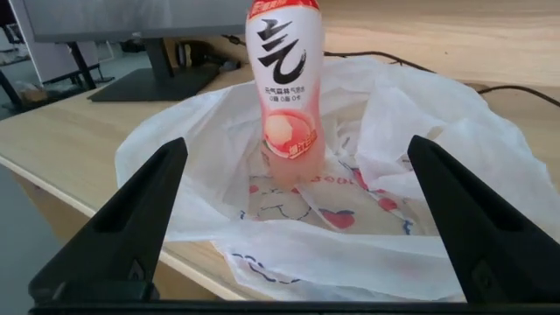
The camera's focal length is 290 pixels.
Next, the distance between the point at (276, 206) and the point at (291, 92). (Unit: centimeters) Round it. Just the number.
10

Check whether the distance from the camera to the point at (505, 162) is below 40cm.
yes

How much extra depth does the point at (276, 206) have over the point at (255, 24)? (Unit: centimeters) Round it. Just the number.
5

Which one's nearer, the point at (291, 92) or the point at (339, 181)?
point at (291, 92)

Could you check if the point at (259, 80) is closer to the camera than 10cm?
no

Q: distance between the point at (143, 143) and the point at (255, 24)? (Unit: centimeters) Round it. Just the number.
13

